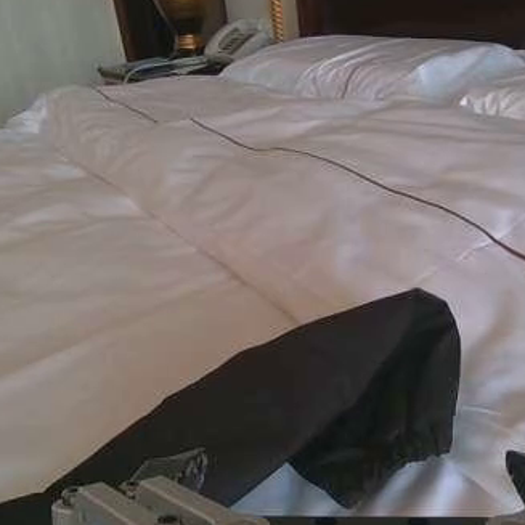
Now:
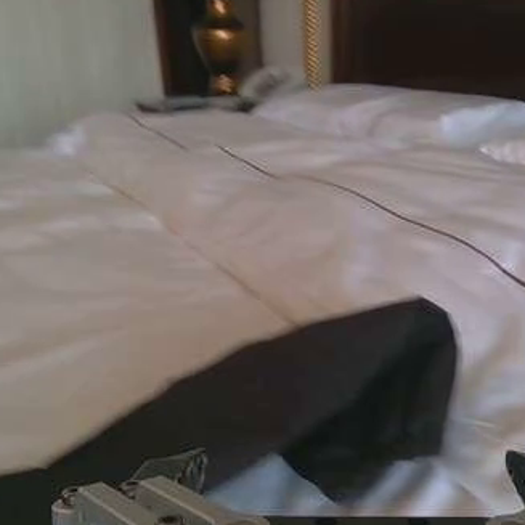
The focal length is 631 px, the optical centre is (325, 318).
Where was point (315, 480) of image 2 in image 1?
[323, 485]
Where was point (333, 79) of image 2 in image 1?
[300, 30]
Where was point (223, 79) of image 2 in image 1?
[188, 38]
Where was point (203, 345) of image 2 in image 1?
[194, 343]
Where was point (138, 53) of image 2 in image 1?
[96, 14]
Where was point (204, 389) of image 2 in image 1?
[202, 404]
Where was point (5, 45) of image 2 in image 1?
out of view
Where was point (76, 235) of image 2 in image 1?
[51, 227]
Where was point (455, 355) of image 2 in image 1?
[456, 346]
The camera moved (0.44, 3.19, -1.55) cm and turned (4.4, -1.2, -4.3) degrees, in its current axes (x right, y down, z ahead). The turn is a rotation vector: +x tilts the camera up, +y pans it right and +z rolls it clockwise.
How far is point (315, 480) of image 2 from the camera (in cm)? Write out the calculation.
Match in image 1: (323, 485)
Lens distortion: small
With the camera's turn undone = (323, 485) rotated by (-4.4, 1.2, 4.3) degrees = (322, 538)
Disparity in y = 538 - 480 = 58 px
Pixels from centre = 538 - 318 = 220 px
Depth = (focal length * move down - pixels from centre * move ahead) / disparity = (631 * 3.19 - 220 * (-1.55)) / 58 = (2012.89 - (-341)) / 58 = 2353.89 / 58 = 40.6 cm
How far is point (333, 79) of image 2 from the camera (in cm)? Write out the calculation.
Match in image 1: (300, 30)
Lens distortion: small
With the camera's turn undone = (300, 30) rotated by (-4.4, 1.2, 4.3) degrees = (333, 86)
Disparity in y = 86 - 79 = 7 px, too small to triangulate
Depth ≈ 223.3 cm
